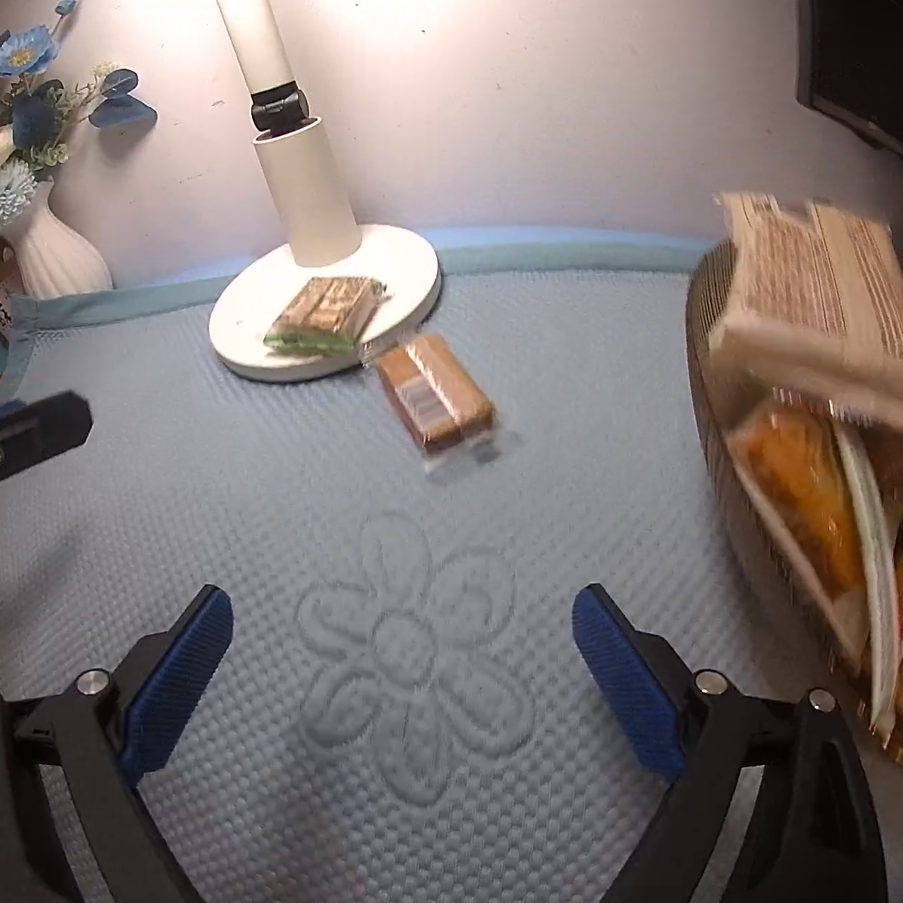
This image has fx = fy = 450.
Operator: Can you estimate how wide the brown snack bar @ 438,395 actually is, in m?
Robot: 0.039 m
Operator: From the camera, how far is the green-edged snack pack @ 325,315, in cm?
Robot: 22.4 cm
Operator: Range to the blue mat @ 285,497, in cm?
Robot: 20.7 cm
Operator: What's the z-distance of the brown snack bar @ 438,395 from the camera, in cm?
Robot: 20.5 cm
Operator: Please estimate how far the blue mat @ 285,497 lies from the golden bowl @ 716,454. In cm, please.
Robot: 17.7 cm
